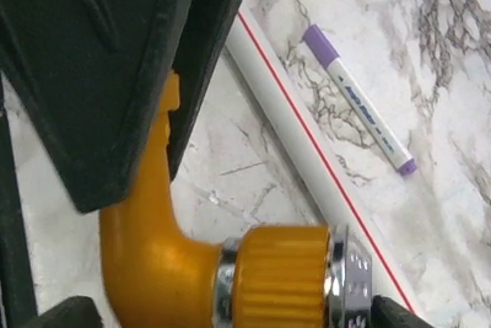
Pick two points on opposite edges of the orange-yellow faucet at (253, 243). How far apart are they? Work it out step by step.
Actual size ≈ 6.4 cm
Edge pixels: (101, 235), (362, 249)
Size in pixels = √((362 − 101)² + (249 − 235)²) = 261 px
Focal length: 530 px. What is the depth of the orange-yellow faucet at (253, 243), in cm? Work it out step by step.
Depth = focal length × actual size / size in pixels = 530 × 6.4 / 261 = 13.0 cm
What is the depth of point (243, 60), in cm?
34.4
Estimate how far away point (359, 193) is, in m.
0.348
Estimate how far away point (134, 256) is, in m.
0.131
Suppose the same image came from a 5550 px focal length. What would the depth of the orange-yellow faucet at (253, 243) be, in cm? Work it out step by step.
Depth = focal length × actual size / size in pixels = 5550 × 6.4 / 261 = 136.1 cm
